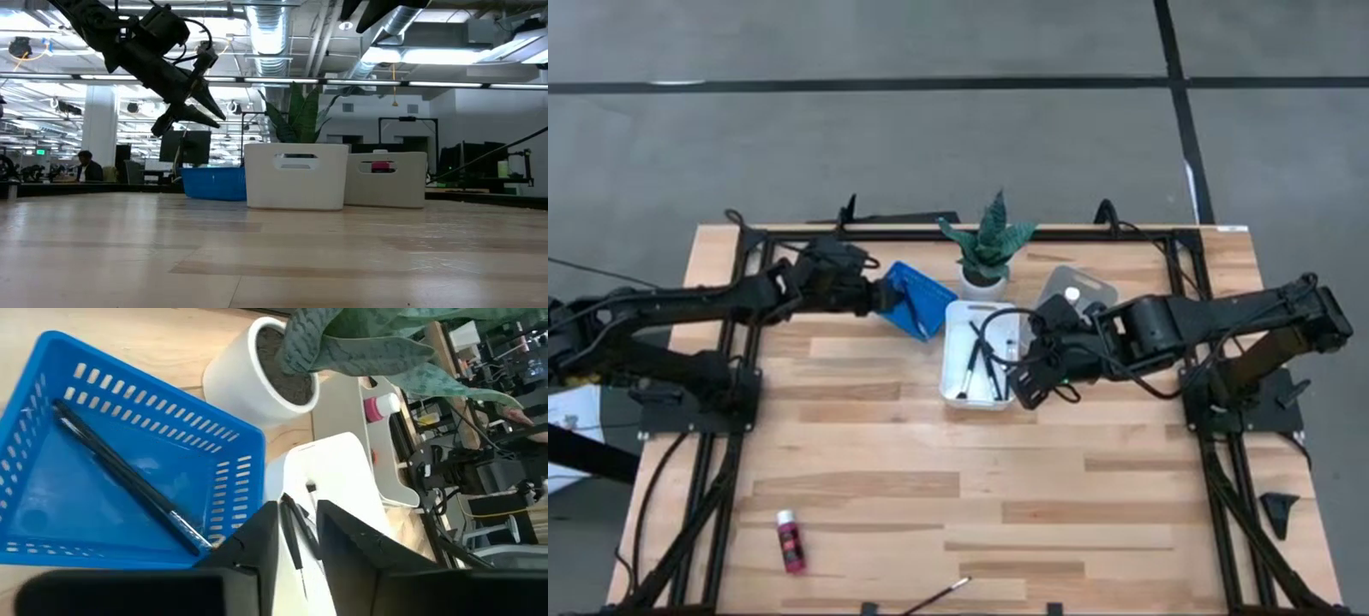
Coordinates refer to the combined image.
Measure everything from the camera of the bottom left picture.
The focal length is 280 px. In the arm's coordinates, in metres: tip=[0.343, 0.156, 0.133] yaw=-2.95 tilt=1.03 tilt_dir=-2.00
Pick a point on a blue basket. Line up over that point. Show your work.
Blue basket: at (203, 433)
Going straight down, the gripper lands at: (156, 546)
Error right in the image ≈ 0.012 m
Error up in the image ≈ 0.087 m
Image right, in the arm's axes = (cos(yaw), sin(yaw)) = (cos(-2.95), sin(-2.95)) = (-0.982, -0.190)
Image up, in the arm's axes = (-sin(yaw), cos(yaw)) = (0.190, -0.982)
Move = error right * image right + error up * image up = 0.012 * (-0.982, -0.190) + 0.087 * (0.190, -0.982) = (0.005, -0.088) m
New position = tip + move = (0.343, 0.156) + (0.005, -0.088) = (0.348, 0.068) m
Distance to move = sqrt(0.005^2 + (-0.088)^2) = 0.088 m
Already lined up (within 0.02 m)? 0.088 >= 0.02, so no
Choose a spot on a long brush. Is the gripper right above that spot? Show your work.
Long brush: at (129, 478)
Going straight down, the gripper lands at: (156, 546)
Error right in the image ≈ -0.031 m
Error up in the image ≈ 0.043 m
Image right, in the arm's axes = (cos(yaw), sin(yaw)) = (cos(-2.95), sin(-2.95)) = (-0.982, -0.190)
Image up, in the arm's axes = (-sin(yaw), cos(yaw)) = (0.190, -0.982)
Move = error right * image right + error up * image up = -0.031 * (-0.982, -0.190) + 0.043 * (0.190, -0.982) = (0.039, -0.036) m
New position = tip + move = (0.343, 0.156) + (0.039, -0.036) = (0.382, 0.120) m
Distance to move = sqrt(0.039^2 + (-0.036)^2) = 0.053 m
Lined up (within 0.02 m)? 0.053 >= 0.02, so no
